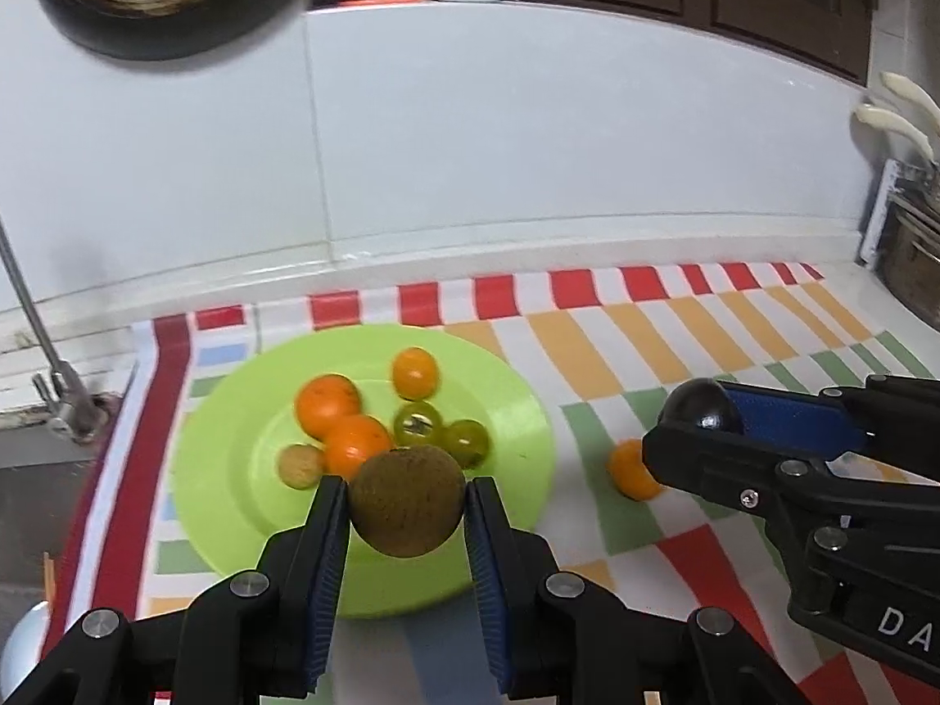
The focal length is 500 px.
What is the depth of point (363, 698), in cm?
18.1
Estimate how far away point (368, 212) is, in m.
0.385
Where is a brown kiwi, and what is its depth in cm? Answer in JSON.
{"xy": [404, 496], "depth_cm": 11.3}
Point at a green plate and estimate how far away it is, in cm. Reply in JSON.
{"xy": [232, 500], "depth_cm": 25.7}
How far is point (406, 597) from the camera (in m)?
0.206
